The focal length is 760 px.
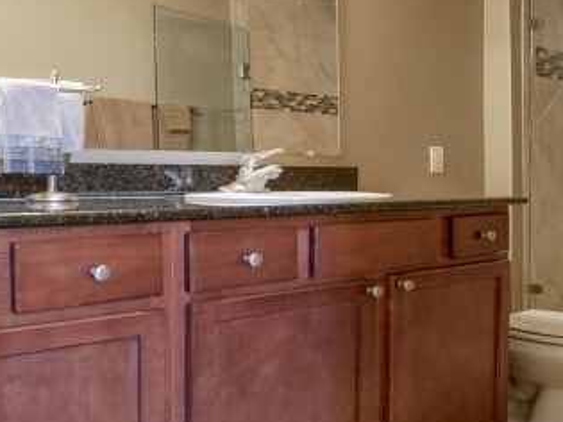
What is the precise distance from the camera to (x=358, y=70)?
2.67 metres

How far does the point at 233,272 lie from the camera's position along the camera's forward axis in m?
1.52

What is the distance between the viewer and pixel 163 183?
2091 millimetres

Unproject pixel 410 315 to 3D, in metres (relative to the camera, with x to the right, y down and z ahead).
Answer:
(0.32, 0.26, 1.94)

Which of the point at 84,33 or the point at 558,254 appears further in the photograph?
the point at 558,254

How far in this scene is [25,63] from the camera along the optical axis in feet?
5.88

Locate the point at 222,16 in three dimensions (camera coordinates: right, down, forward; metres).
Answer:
(-0.18, -0.57, 2.21)

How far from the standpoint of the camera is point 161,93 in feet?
6.77

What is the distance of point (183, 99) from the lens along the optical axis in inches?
83.5

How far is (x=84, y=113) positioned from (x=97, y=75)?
105 millimetres

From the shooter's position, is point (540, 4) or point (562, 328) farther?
point (540, 4)

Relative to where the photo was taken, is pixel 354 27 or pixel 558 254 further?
pixel 558 254

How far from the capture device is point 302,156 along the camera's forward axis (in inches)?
98.5

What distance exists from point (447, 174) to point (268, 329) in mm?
1693

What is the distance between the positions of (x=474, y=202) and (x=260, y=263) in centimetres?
83

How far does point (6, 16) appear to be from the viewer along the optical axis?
177 centimetres

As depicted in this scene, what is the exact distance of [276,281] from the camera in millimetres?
1620

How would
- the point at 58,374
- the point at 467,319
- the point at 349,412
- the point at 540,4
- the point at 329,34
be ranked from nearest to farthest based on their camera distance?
the point at 58,374, the point at 349,412, the point at 467,319, the point at 329,34, the point at 540,4

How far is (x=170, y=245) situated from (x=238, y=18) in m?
1.07

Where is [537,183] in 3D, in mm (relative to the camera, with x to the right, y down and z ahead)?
(1065, -119, 3293)

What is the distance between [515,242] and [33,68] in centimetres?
214

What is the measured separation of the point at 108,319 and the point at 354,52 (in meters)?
1.63

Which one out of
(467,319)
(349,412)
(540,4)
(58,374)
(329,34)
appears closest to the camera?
(58,374)
